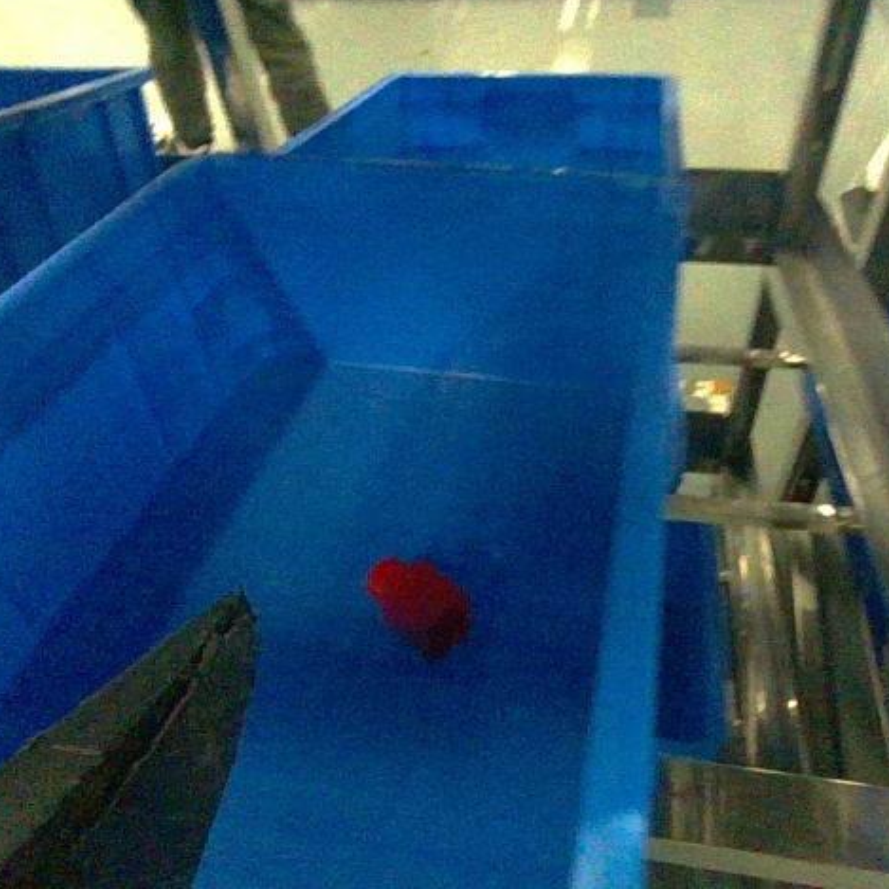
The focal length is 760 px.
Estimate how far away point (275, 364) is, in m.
0.60
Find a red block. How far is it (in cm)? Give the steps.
Pixel: (417, 601)
Edge pixels: (380, 561), (459, 641)
Size in pixels = sqrt((459 - 380)**2 + (641 - 561)**2) = 112 px
Physical size ~ 6.0 cm
Distance = focal length * physical size / size in pixels = 760 * 6.0 / 112 = 40.7 cm
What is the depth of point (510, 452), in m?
0.53
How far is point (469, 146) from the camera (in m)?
0.91
